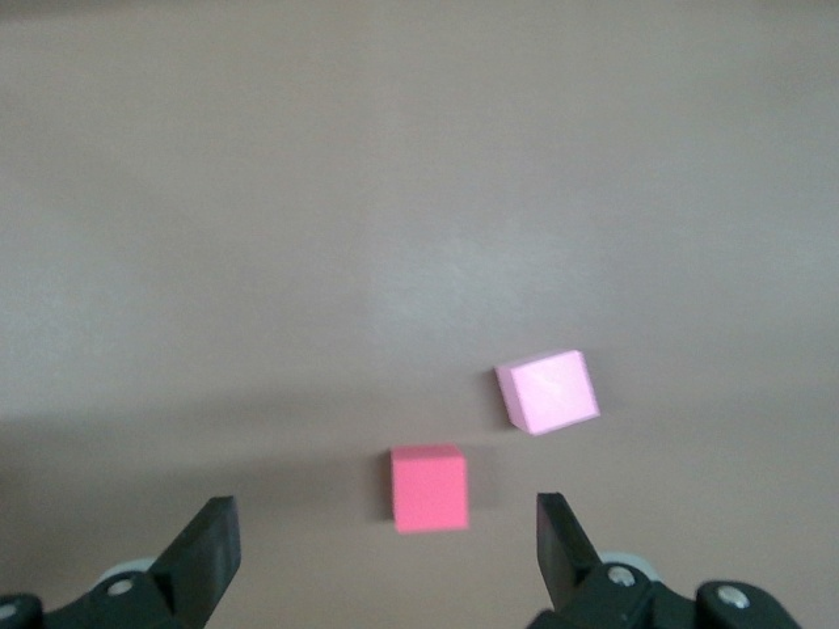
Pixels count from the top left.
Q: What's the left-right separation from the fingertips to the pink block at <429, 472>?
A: Right by 0.7 in.
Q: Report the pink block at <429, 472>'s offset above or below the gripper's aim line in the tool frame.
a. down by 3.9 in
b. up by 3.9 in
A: a
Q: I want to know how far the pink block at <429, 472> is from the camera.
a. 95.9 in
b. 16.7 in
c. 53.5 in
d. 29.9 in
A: b
